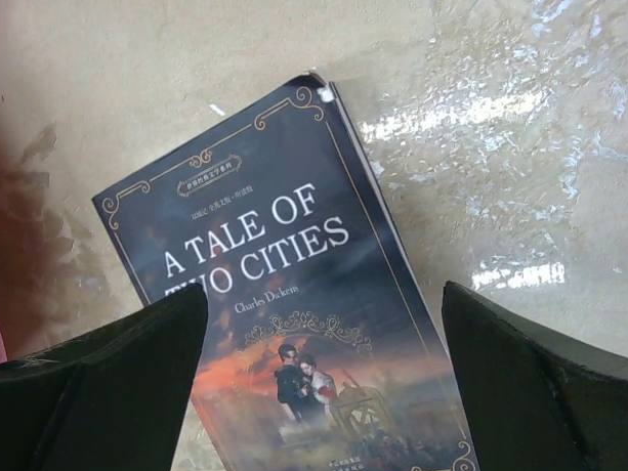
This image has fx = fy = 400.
Operator: Along the viewing direction, how far away is the surface at column 84, row 439?
Robot: It's roughly 2.9 inches from the lens.
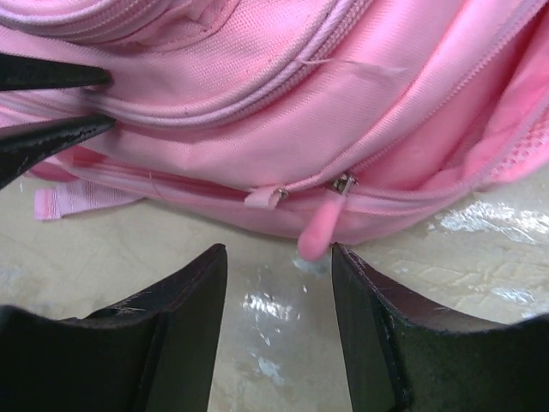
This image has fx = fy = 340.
Operator: Along the viewing direction, how far away is the surface at column 54, row 133?
Robot: It's roughly 4.2 inches from the lens.
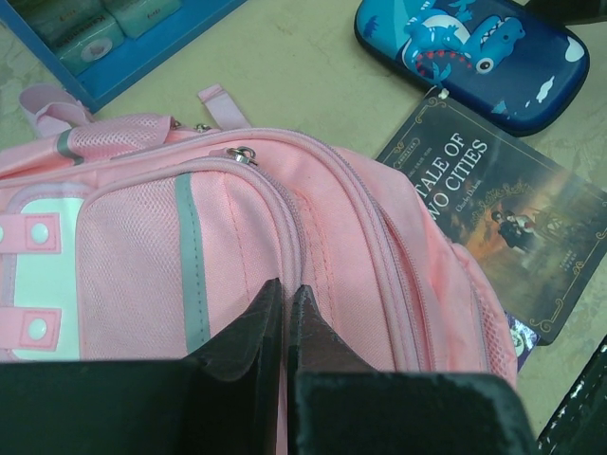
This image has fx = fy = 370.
Operator: Along the viewing direction, how far away is the surface at column 259, row 323?
Robot: It's roughly 3.8 inches from the lens.
